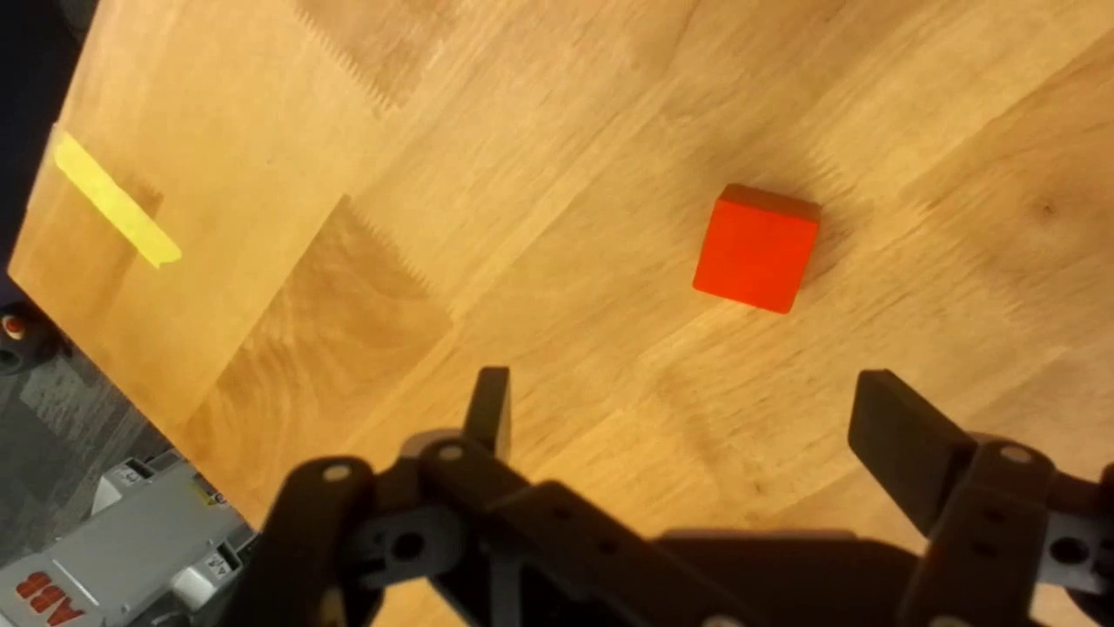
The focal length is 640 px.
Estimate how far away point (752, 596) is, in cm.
8.4
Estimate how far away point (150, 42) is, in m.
0.30
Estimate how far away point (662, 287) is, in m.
0.25
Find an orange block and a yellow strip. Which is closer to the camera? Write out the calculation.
Orange block: pixel (763, 227), depth ≈ 20.5 cm
Yellow strip: pixel (83, 171), depth ≈ 34.5 cm
Compare the depths: 20.5 < 34.5
Closer to the camera: orange block
